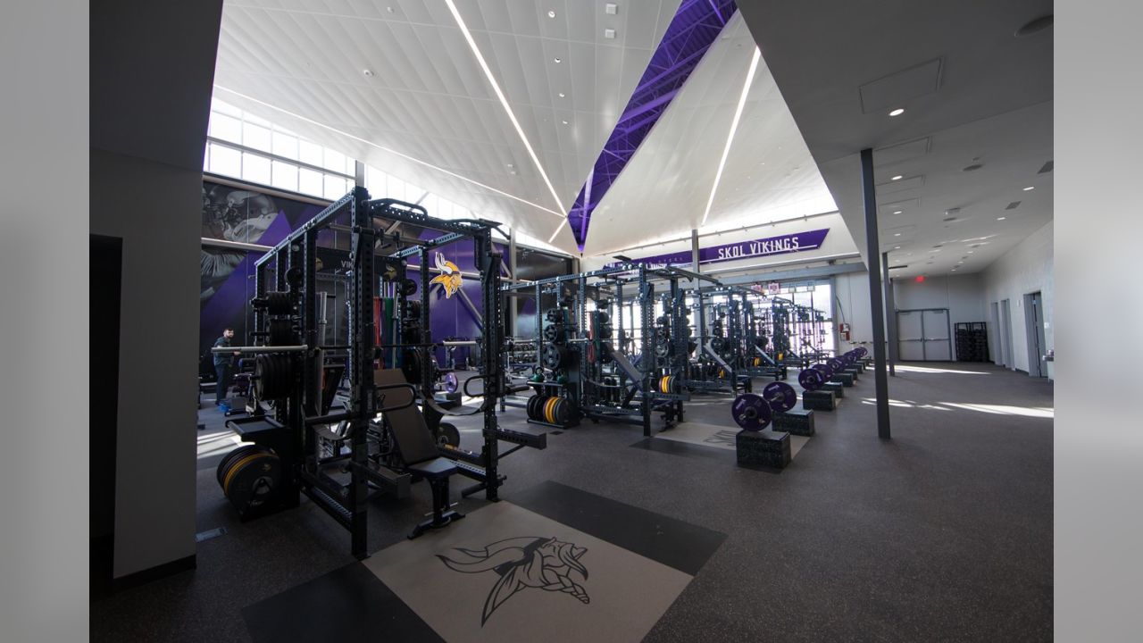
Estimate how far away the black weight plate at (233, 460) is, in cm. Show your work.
Endpoints: (255, 445), (219, 483)
True size ≈ 37.1 cm
Size in pixels = √((255 − 219)² + (483 − 445)²) = 52 px
Focal length ≈ 430 px
Depth = focal length × true size / size in pixels = 430 × 37.1 / 52 = 306.8 cm
